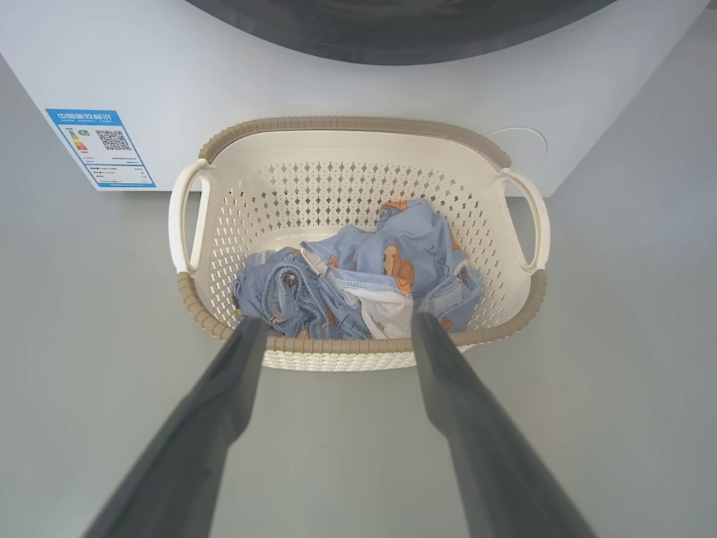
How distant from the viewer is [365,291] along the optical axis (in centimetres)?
31.0

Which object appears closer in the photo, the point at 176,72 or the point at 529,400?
the point at 176,72

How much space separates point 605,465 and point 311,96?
42.6cm

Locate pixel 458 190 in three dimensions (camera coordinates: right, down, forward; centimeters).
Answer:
(10.5, -8.1, 39.1)

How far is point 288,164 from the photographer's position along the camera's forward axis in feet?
1.208

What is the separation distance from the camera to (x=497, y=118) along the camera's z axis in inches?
14.39

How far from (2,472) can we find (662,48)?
66.5 cm

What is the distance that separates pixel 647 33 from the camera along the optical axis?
0.295 metres

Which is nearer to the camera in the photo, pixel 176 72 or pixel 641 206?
pixel 176 72

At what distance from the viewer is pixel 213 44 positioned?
276 mm

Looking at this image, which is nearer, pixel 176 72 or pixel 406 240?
pixel 176 72

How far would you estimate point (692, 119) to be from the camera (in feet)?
2.141

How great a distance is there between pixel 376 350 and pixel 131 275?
294mm

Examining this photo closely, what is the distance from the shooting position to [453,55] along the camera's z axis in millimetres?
261

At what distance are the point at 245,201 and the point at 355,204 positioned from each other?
0.123 meters

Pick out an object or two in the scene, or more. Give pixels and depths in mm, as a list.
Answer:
- washing machine [229,74]: 298 mm

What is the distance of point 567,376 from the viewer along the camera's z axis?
381 mm

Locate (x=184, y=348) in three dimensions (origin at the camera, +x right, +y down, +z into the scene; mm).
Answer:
(-171, 79, 359)
